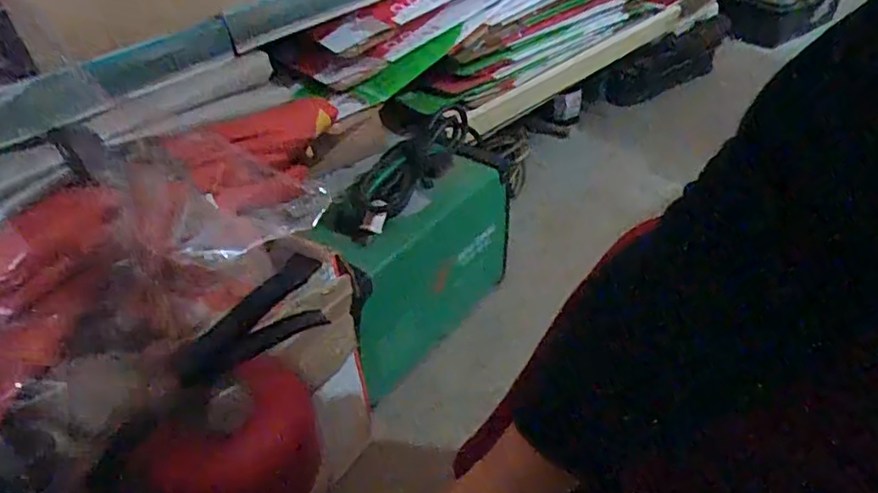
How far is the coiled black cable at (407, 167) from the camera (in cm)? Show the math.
Endpoints: (334, 232), (466, 110)
Real span ≈ 24.6 cm
Span in the image = √((466 − 334)² + (232 − 110)²) = 180 px
Focal length ≈ 600 px
Depth = focal length × real span ÷ span in the image = 600 × 24.6 ÷ 180 = 82.0 cm
